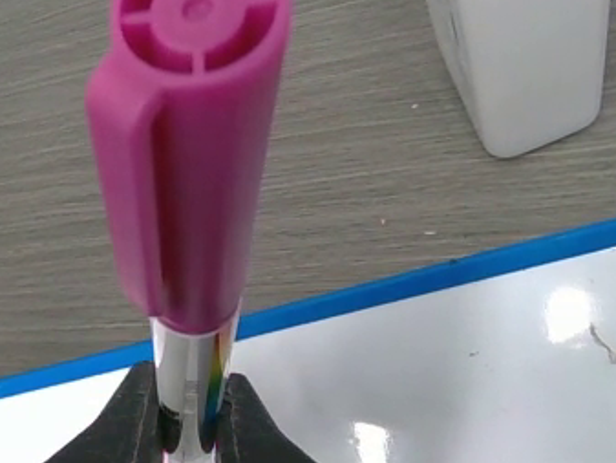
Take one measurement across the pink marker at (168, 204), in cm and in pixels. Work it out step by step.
Real span: about 1.4 cm
Endpoints: (102, 193), (252, 218)
Apparent span = sqrt((252 - 102)^2 + (218 - 193)^2) = 152 px
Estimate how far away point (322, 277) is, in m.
0.324
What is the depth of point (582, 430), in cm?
15.7
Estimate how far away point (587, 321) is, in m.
0.158
